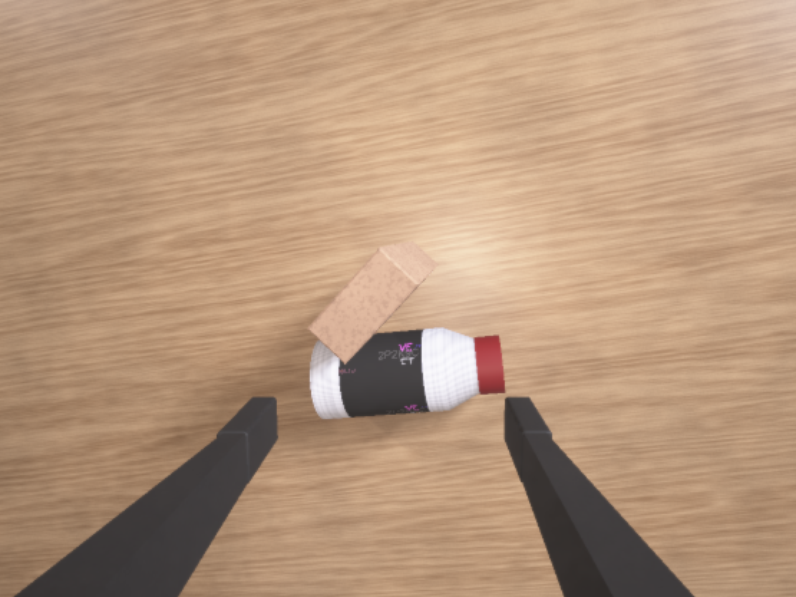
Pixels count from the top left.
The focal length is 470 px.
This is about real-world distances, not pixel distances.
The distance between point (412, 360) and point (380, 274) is 2.9 in.
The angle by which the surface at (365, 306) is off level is 0 degrees.
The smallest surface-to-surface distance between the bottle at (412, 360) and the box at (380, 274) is 0.2 in.
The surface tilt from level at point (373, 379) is 9 degrees.
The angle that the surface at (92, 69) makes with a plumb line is 90 degrees.
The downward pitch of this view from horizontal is 78 degrees.
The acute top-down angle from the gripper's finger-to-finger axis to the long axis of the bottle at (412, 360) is 7 degrees.
